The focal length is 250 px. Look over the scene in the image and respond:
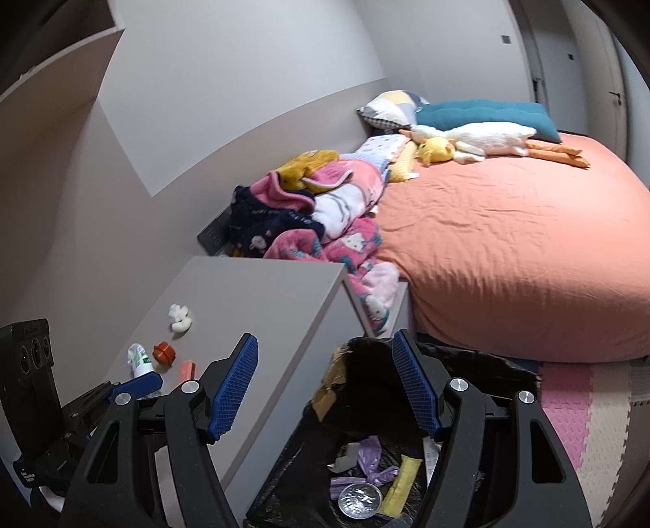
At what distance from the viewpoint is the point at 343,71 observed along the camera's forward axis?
124.7cm

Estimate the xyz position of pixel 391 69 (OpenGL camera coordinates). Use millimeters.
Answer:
(678, 2109, -1861)

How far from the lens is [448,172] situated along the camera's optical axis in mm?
1027

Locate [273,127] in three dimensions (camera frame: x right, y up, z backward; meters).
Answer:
(-0.208, 0.583, -0.857)

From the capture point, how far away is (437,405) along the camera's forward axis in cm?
6.9

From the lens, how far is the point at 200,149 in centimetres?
61.9

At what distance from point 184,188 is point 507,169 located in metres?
1.334

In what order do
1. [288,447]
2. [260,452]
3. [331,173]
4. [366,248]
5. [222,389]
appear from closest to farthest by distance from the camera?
[222,389]
[260,452]
[288,447]
[366,248]
[331,173]

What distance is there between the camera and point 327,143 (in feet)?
3.835

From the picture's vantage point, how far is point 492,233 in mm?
683

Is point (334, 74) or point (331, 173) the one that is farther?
point (334, 74)

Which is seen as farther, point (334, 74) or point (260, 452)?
point (334, 74)

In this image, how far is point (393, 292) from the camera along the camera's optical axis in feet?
2.259

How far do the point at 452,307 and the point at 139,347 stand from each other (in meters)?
0.829

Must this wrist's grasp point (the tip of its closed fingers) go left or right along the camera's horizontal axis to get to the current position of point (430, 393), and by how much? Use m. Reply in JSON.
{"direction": "right", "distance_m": 0.035}

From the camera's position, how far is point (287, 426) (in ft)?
0.974

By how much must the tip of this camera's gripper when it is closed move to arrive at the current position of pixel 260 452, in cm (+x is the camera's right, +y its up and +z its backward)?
(-8.5, -19.3, -12.3)

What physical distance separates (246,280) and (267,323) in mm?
136

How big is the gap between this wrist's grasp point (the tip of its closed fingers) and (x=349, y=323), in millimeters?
304

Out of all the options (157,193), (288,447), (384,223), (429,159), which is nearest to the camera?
(288,447)

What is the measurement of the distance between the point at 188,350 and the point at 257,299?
0.159 meters

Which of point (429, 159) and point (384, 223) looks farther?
point (429, 159)

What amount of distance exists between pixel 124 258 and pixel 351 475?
28.39 inches

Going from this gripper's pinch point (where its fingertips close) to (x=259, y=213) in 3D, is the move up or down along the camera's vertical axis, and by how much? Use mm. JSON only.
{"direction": "up", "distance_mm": 195}

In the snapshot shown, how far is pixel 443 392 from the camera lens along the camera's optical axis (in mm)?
74

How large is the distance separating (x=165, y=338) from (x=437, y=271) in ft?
2.388

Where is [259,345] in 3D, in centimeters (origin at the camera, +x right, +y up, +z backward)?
(-9.2, -10.1, -33.2)
